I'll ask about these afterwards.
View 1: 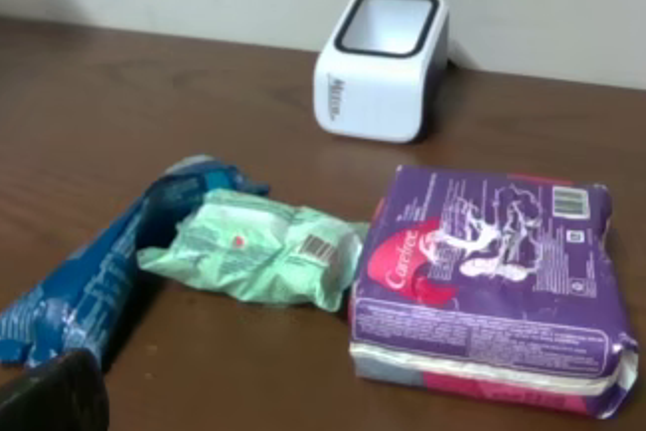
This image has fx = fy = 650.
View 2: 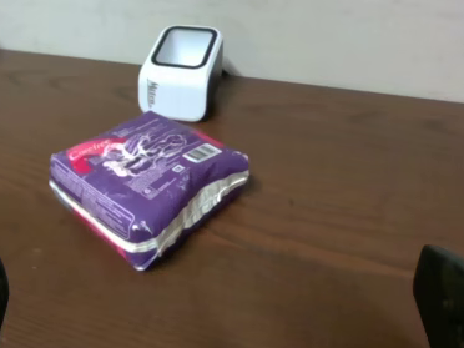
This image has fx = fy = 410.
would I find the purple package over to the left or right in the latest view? left
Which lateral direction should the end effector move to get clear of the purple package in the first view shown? left
